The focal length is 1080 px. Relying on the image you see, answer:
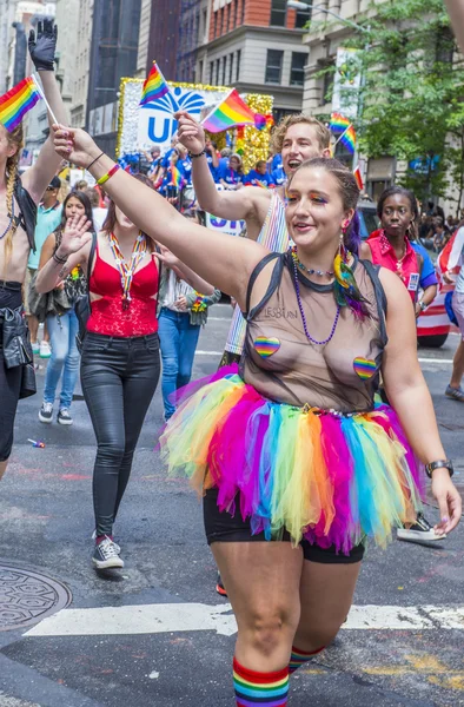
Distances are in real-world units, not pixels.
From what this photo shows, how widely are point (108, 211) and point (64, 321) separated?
3.75m

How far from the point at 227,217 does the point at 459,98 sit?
90.1 feet

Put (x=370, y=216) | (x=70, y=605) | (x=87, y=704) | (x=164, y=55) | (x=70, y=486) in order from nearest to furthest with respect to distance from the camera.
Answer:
(x=87, y=704), (x=70, y=605), (x=70, y=486), (x=370, y=216), (x=164, y=55)

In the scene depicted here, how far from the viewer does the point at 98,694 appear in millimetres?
4043

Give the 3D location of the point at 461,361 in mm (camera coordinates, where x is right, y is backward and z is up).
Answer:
(2398, -11336, -80)

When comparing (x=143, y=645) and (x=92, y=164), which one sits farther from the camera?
(x=143, y=645)

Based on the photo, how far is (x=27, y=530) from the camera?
6.10 m

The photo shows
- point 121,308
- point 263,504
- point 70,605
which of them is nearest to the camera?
point 263,504

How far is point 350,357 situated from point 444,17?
28.6 m

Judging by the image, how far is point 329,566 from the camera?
3424 mm

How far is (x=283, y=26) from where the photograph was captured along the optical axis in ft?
203

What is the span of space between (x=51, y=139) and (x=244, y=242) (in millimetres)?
1714

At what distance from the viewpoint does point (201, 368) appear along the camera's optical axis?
12.2 m

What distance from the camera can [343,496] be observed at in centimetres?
334

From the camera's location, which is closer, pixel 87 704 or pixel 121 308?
pixel 87 704

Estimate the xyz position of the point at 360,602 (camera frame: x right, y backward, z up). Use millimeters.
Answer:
(619, -5199, -1196)

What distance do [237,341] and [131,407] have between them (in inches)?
39.2

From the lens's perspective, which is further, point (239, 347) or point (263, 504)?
point (239, 347)

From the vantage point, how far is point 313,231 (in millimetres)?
3494

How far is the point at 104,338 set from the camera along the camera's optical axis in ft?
18.9

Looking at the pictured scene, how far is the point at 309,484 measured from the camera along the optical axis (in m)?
3.28

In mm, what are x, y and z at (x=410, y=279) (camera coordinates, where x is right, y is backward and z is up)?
(1232, -7477, 508)

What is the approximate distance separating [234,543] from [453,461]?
5.61 meters
